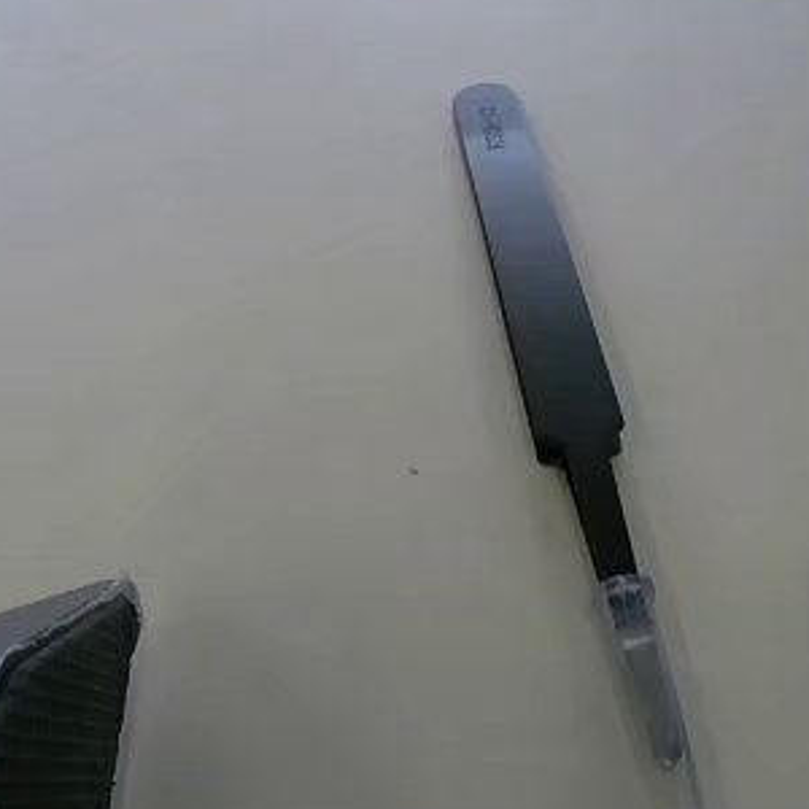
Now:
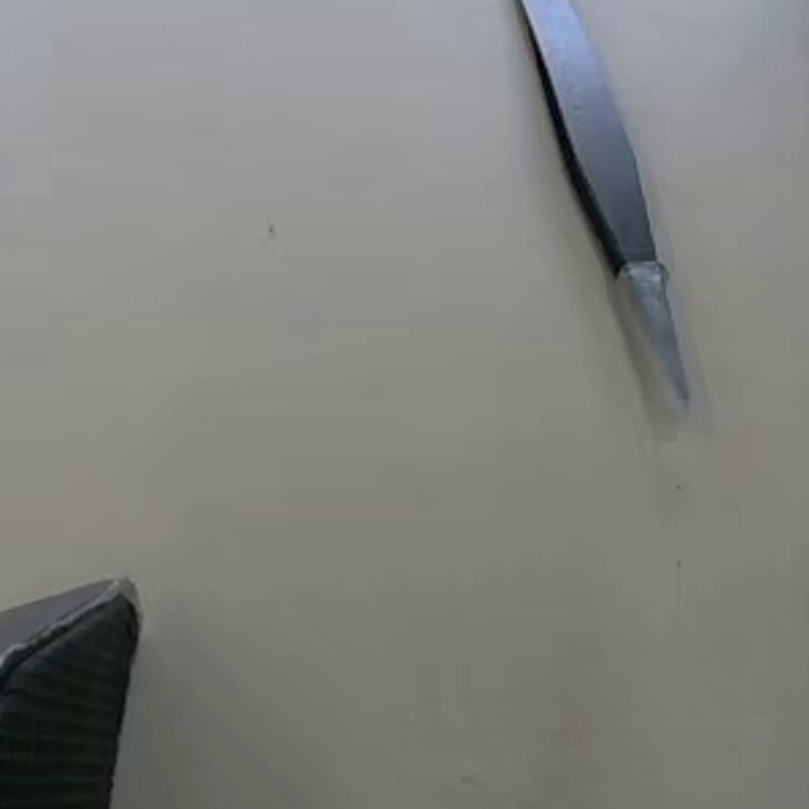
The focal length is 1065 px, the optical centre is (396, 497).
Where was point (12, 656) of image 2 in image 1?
on the gripper
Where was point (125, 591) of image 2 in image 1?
on the gripper
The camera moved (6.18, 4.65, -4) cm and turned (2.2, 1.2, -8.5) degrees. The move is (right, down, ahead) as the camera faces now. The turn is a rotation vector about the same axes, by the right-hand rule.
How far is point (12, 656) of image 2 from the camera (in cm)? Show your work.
In image 1: it moves with the camera, so can't triangulate
Depth by eye ≈ 7.4 cm
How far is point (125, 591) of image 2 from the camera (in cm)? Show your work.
In image 1: it moves with the camera, so can't triangulate
Depth by eye ≈ 9.8 cm
